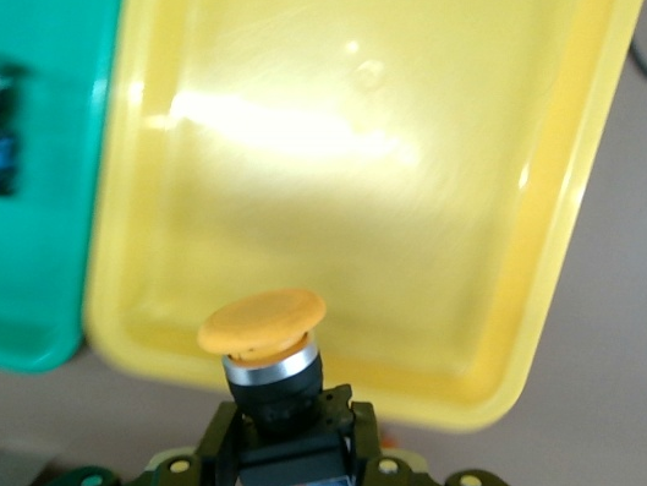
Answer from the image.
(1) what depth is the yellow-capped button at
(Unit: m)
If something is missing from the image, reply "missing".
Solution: 0.136 m
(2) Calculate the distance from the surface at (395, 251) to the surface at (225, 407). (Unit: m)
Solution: 0.173 m
